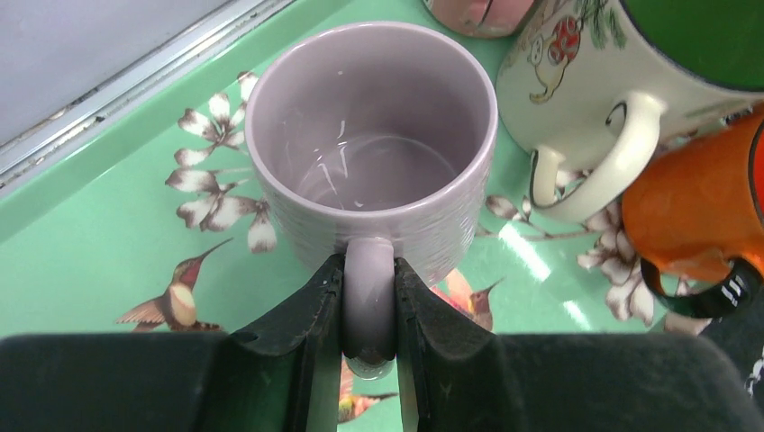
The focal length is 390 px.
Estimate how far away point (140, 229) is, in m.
0.22
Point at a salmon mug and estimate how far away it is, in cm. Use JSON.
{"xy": [693, 200], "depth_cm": 19.5}
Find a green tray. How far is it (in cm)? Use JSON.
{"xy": [96, 238], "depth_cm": 22.0}
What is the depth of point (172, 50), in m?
0.25
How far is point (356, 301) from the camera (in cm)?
11.8
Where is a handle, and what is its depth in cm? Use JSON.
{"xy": [369, 265], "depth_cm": 12.0}
